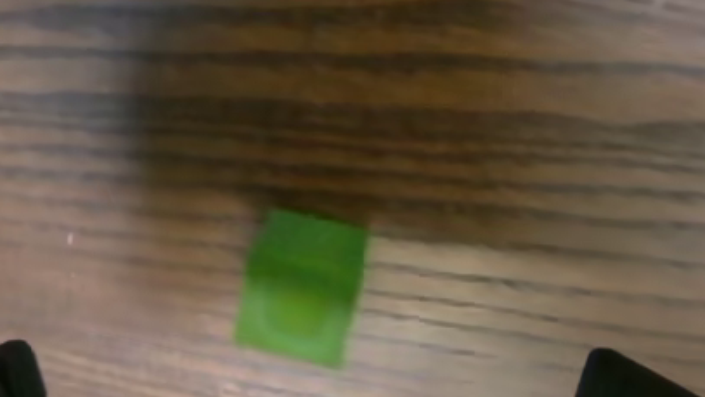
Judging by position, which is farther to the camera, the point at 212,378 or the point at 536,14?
the point at 212,378

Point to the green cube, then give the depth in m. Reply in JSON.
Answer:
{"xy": [303, 286], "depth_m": 0.122}

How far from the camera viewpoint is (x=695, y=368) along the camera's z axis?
0.501 feet

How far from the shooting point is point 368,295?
0.153 meters

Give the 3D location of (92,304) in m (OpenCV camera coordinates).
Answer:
(-0.076, 0.031, 0.160)

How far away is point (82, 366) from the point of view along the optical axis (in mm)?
168

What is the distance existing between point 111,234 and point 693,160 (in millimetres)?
147

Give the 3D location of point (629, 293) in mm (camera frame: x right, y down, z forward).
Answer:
(69, 24, 148)

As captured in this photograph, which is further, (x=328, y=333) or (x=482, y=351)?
(x=482, y=351)

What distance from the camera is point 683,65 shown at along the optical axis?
12.9cm

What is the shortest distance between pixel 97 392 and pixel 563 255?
14.2 cm

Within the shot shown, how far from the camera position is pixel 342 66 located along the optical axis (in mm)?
134

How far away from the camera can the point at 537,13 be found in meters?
0.128

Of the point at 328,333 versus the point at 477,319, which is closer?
the point at 328,333

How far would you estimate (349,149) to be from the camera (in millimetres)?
140

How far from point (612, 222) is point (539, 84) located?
0.127 feet

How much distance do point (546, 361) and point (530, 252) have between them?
1.27 inches

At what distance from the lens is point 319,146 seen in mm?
141
